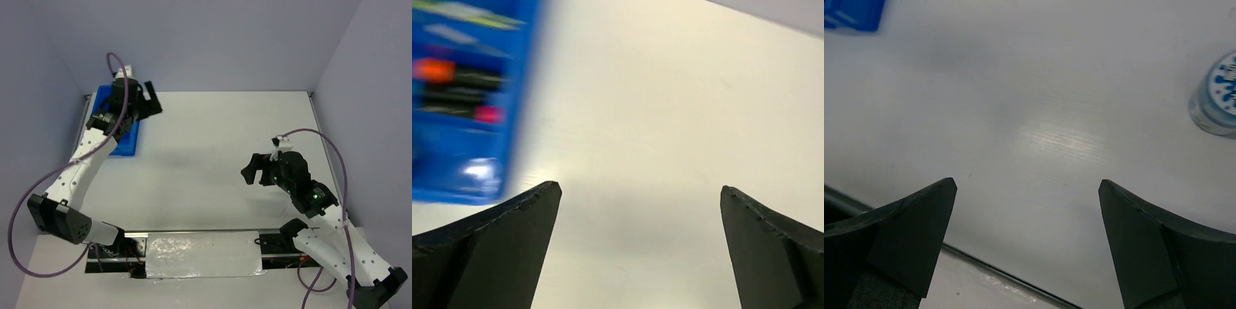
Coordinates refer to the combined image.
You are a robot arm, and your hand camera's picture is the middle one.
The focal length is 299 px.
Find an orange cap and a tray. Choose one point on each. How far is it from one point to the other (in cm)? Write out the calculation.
Orange cap: pixel (433, 69), depth: about 36.7 cm
Tray: pixel (509, 101), depth: about 33.7 cm
Difference across the image: about 11.9 cm
Depth difference = 36.7 - 33.7 = 3.0 cm
Straight-line distance = sqrt(difference across the image^2 + depth difference^2) = sqrt(11.9^2 + 3.0^2) = 12.3 cm
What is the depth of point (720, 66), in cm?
51.1
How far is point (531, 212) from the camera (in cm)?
11.7
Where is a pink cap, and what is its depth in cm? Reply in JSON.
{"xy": [486, 113], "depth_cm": 38.0}
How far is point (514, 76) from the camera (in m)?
0.345
